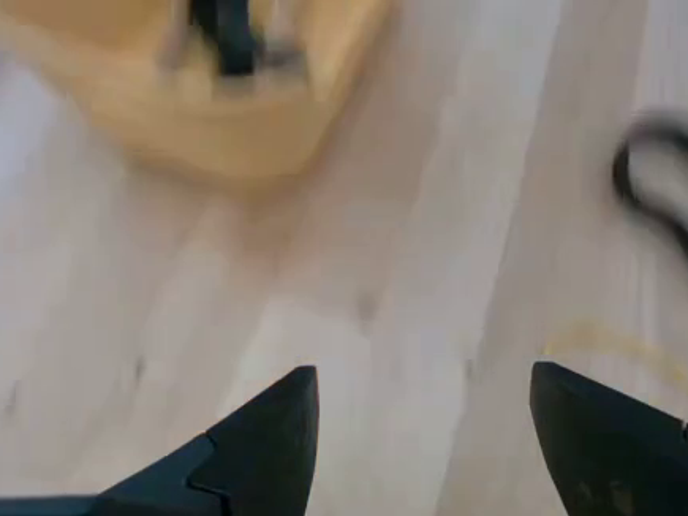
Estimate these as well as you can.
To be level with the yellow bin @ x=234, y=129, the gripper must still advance 107 millimetres.
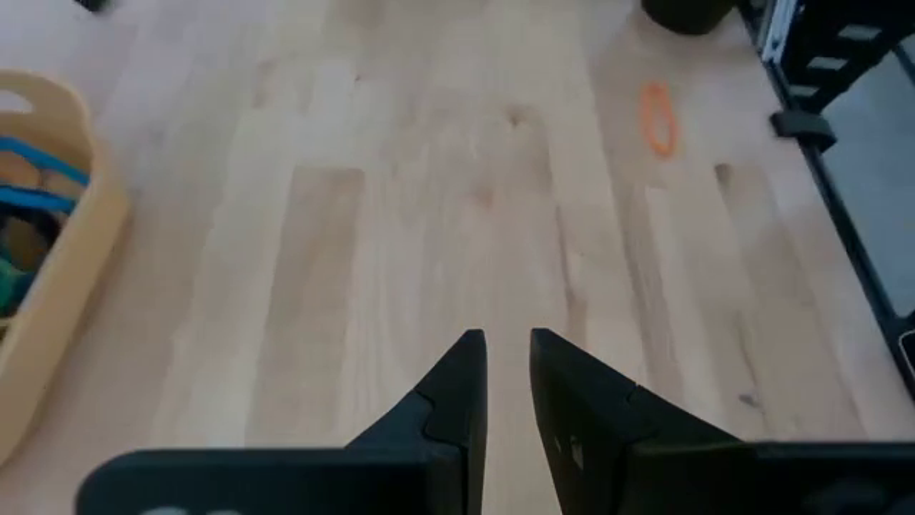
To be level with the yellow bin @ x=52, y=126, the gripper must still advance 171 millimetres.
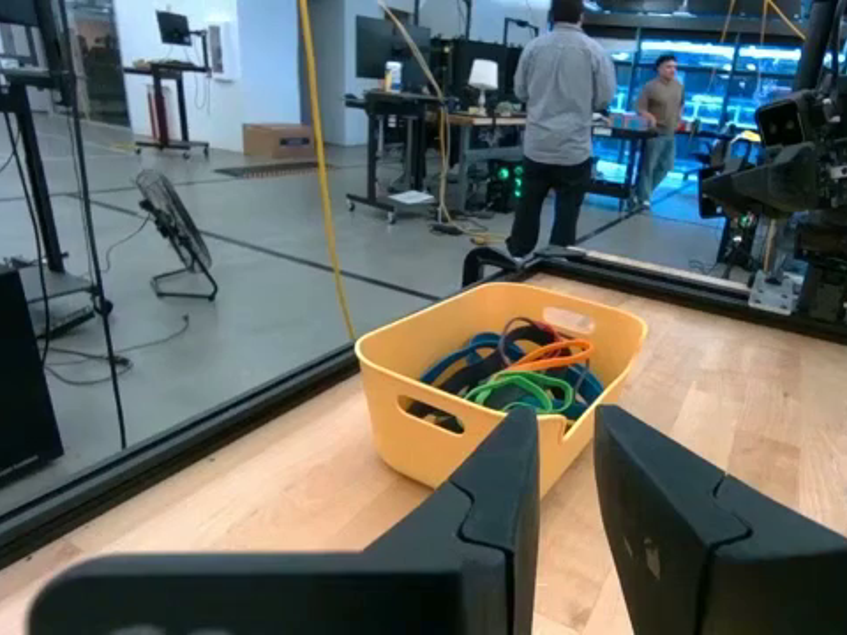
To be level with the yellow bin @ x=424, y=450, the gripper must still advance 188 millimetres.
